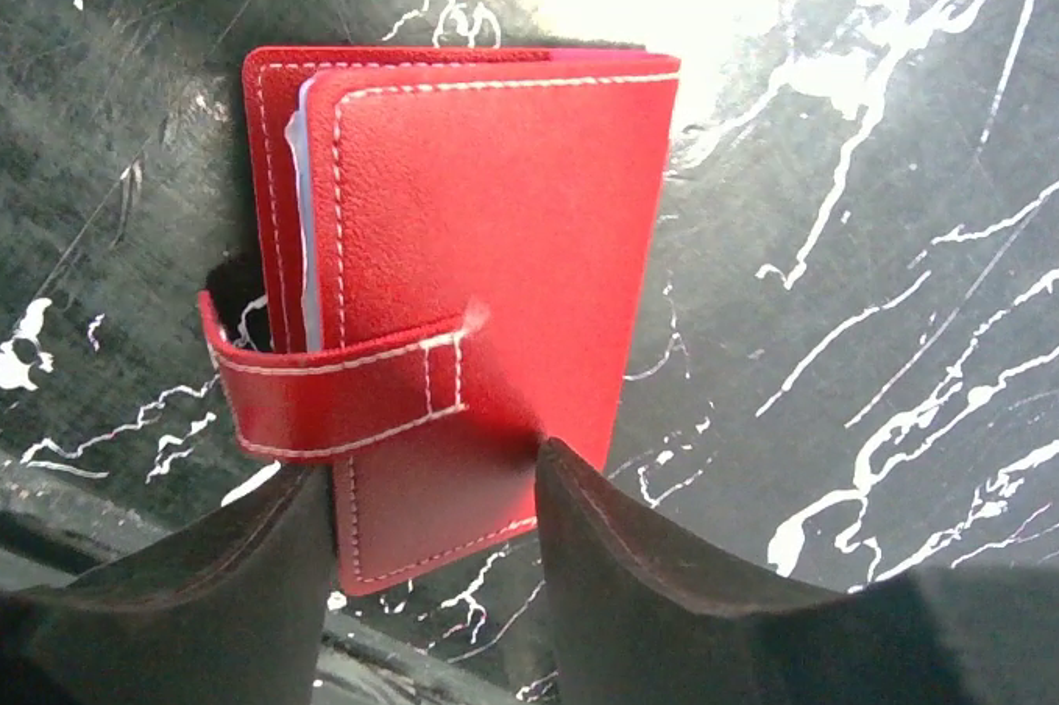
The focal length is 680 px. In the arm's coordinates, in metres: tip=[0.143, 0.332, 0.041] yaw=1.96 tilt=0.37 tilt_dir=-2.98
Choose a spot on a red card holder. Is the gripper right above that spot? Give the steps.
Red card holder: pixel (487, 150)
Where the gripper would land: (437, 450)
Error right in the picture ≈ 0.008 m
Error up in the picture ≈ 0.066 m
Picture right, in the arm's axes = (cos(yaw), sin(yaw)) = (cos(1.96), sin(1.96)) = (-0.379, 0.925)
Picture up, in the arm's axes = (-sin(yaw), cos(yaw)) = (-0.925, -0.379)
Move = error right × picture right + error up × picture up = 0.008 × (-0.379, 0.925) + 0.066 × (-0.925, -0.379) = (-0.064, -0.018) m
Target = tip + move = (0.143, 0.332) + (-0.064, -0.018) = (0.079, 0.314) m
Distance to move = √((-0.064)² + (-0.018)²) = 0.066 m
Lined up (within 0.02 m)? 0.066 ≥ 0.02, so no
